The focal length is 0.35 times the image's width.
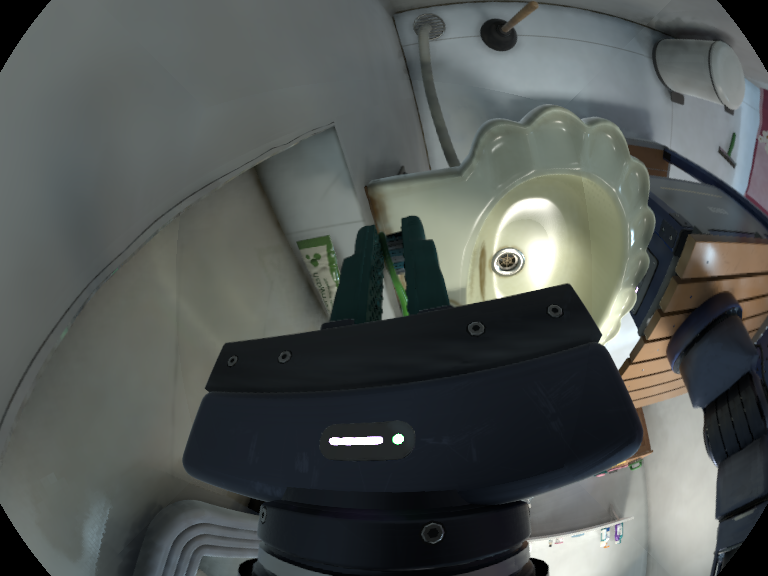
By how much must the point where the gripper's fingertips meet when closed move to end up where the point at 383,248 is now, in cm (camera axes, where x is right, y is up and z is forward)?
(-0.5, -0.8, -0.6)

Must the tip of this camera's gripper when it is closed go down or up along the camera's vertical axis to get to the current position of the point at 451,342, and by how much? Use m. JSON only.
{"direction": "down", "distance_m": 0.042}

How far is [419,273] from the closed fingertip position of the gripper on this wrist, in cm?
5.6

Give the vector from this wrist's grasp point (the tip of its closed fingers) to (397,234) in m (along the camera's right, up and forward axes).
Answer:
(0.003, 0.000, -0.003)

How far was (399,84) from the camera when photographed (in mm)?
548

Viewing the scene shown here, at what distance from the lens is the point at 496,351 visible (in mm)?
53

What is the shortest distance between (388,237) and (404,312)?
0.182 ft

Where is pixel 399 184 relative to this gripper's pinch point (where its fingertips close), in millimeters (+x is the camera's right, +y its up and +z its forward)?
(12, 78, 113)

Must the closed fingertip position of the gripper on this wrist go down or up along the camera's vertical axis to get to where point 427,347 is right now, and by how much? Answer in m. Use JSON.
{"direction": "down", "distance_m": 0.043}

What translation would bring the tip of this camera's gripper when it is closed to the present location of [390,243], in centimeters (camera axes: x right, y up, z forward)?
(-0.1, -0.5, -0.5)

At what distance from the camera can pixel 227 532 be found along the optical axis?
114mm

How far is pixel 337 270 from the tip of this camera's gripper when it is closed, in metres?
0.175

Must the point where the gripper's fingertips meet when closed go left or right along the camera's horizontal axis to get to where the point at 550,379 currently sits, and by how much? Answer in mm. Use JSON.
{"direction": "right", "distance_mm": 28}

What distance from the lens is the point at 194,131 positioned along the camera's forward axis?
79mm

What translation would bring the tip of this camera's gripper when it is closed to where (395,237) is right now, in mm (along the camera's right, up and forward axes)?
(2, -2, -7)

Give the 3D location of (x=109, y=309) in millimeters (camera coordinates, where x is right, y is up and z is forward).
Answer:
(-179, -14, 106)

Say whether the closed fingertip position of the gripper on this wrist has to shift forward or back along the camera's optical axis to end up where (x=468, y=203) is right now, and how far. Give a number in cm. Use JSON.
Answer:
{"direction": "forward", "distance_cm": 11.6}

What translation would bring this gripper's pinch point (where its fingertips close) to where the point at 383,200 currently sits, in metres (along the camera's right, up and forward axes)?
(-0.005, 0.067, 0.133)

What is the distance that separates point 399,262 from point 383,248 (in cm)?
1.4
